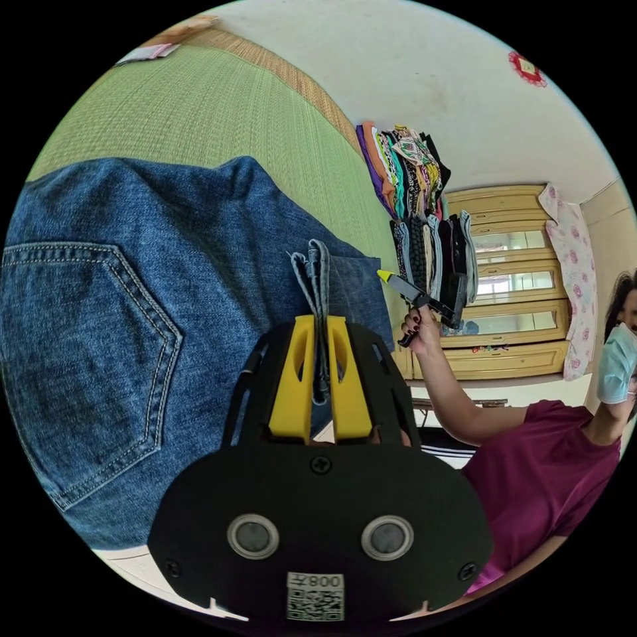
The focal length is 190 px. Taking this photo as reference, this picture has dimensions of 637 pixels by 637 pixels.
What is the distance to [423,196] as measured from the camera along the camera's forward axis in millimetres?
918

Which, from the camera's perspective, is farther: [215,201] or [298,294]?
[298,294]

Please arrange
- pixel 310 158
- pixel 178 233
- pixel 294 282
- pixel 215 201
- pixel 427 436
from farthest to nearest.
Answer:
pixel 427 436
pixel 310 158
pixel 294 282
pixel 215 201
pixel 178 233

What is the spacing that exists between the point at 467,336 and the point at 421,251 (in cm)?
158.5

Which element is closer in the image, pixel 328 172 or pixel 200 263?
pixel 200 263

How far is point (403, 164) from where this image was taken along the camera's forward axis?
80.0cm

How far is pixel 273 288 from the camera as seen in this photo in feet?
0.91

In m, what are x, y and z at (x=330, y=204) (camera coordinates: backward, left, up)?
(-0.476, -0.021, 0.347)

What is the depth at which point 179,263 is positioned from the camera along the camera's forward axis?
0.482 ft

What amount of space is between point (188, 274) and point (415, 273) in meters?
1.20

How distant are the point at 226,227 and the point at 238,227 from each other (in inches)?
0.68

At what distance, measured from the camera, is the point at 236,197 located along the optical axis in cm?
22.2

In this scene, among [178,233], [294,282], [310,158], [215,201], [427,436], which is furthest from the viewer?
[427,436]

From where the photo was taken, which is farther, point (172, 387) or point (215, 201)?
point (215, 201)

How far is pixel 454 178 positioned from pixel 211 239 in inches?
99.10

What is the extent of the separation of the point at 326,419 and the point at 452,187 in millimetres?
2711

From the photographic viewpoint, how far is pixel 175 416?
134 mm

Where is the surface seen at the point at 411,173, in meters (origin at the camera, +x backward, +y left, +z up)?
(-0.799, -0.512, 0.872)

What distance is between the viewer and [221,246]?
20.7 centimetres

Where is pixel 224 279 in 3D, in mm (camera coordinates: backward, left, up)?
(-190, 111, 50)

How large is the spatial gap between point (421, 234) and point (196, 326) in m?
1.26

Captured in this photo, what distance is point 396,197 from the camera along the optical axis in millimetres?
941

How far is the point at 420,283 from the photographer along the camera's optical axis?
107.2 centimetres
